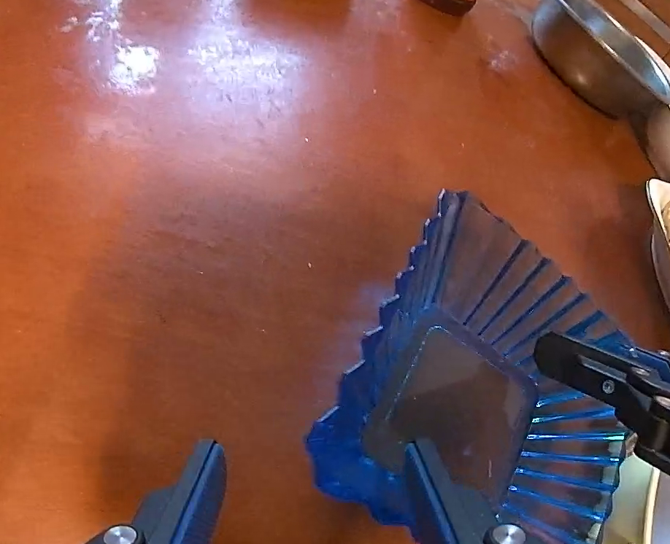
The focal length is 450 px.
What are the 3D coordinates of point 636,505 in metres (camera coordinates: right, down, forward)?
(0.126, 0.090, 0.133)

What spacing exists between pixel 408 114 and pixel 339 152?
5.9 cm

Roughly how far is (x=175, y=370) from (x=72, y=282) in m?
0.05

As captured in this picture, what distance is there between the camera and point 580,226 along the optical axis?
0.26 meters

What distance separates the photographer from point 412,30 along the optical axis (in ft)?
0.94

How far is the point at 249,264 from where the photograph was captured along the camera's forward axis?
166 mm

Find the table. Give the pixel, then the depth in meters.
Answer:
[104, 154], 0.166 meters

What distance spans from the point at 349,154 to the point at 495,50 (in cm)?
21.3

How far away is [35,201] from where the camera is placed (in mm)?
147

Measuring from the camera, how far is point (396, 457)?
5.97 inches

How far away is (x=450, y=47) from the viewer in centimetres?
29.5

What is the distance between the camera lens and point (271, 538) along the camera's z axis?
12.6 centimetres

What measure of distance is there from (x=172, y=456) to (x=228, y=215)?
0.09 meters

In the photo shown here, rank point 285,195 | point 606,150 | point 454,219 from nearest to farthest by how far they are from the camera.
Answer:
1. point 454,219
2. point 285,195
3. point 606,150

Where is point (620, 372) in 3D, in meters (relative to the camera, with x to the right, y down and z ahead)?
(0.106, 0.034, 0.139)

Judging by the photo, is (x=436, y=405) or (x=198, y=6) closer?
(x=436, y=405)

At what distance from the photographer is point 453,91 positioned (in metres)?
0.27

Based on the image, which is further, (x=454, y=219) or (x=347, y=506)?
(x=454, y=219)
